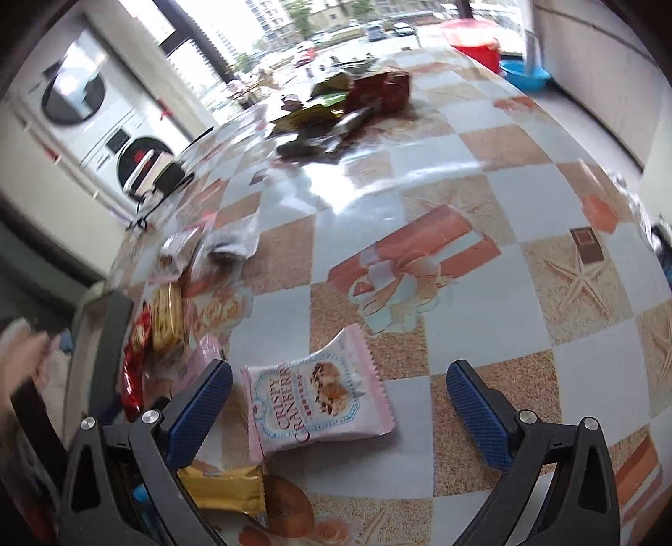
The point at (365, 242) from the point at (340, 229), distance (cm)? 2.4 centimeters
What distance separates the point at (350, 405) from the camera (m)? 0.119 meters
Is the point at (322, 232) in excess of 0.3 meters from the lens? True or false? false
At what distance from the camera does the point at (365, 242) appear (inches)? 6.5 inches
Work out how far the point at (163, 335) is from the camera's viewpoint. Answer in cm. 18.5 centimeters
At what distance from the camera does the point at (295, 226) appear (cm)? 20.0 centimeters
